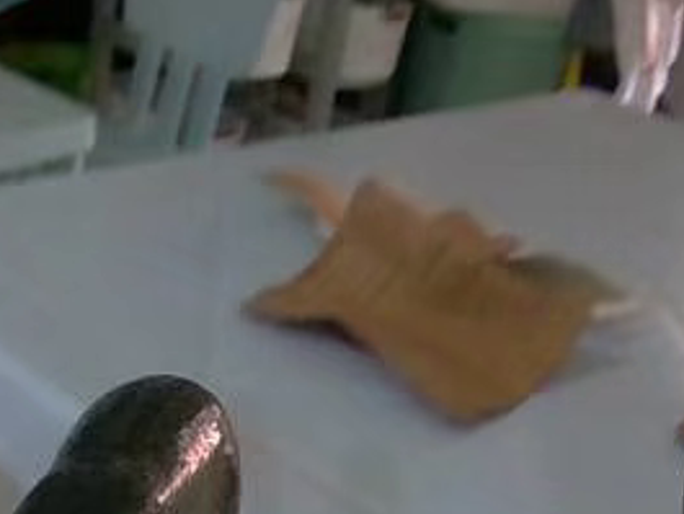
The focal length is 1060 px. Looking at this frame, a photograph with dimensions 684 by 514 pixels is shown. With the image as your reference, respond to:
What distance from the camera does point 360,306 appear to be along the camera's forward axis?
0.41 metres

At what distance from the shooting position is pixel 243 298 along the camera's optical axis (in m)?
0.42

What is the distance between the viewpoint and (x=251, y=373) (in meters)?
0.37

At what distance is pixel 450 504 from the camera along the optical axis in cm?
32.0

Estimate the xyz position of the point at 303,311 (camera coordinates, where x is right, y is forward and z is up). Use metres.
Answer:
(-0.015, 0.400, -0.021)

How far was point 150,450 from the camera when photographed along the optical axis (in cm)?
8.6

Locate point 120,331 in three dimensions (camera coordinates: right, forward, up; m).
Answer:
(-0.078, 0.373, -0.027)

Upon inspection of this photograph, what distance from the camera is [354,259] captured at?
1.410 ft

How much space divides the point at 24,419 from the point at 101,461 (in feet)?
0.89

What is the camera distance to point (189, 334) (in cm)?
38.4

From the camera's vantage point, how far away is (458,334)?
0.40 metres

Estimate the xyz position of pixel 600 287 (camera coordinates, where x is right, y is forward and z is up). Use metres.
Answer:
(0.109, 0.440, -0.013)

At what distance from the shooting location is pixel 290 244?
1.568ft
